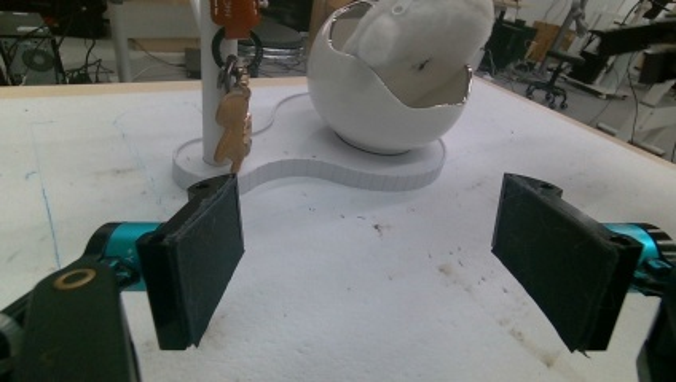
**I need to know if the white cloth at (415, 37) is closer than 400 millimetres to the camera.**
Yes

**Depth estimate for the bowl at (391, 112), please. (in mm)**
Roughly 245 millimetres

**How far is the white post at (209, 96) from where the picture was taken? (in mm)**
Roughly 213 millimetres

**distance camera point (327, 61)
(in mm)**
Roughly 251 millimetres

**How far off is point (163, 231) from whoever took this picture? (in mm)**
Roughly 71 millimetres

**Distance from the bowl at (391, 112) to the white post at (209, 96)? (in mm)**
Roughly 121 millimetres

